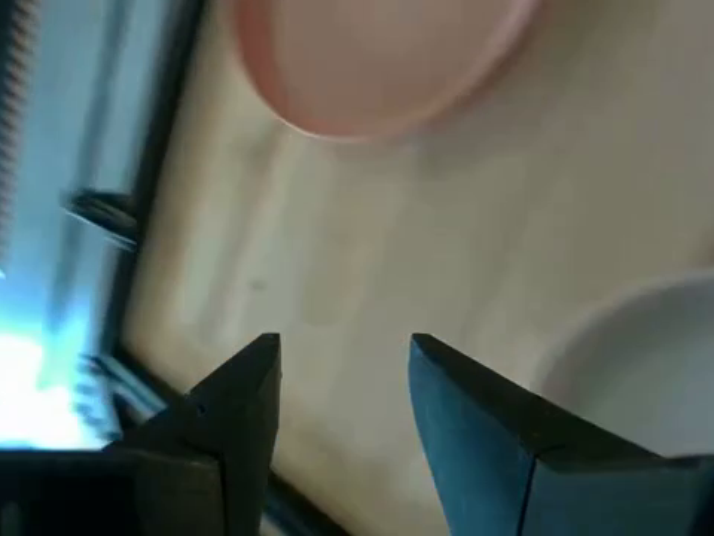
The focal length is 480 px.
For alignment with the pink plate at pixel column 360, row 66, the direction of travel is right.
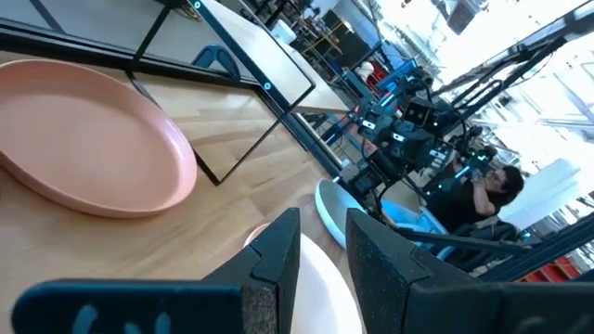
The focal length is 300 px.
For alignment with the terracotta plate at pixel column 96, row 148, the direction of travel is left.
